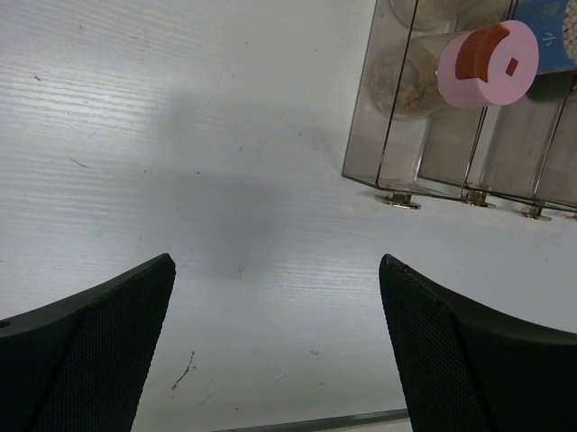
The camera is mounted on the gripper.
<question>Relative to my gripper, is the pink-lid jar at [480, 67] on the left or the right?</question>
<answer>right</answer>
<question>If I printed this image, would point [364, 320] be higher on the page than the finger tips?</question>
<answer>no</answer>
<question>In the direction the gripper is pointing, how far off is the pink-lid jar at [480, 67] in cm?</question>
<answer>11.5</answer>
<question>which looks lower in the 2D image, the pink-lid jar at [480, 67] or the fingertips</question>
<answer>the fingertips</answer>
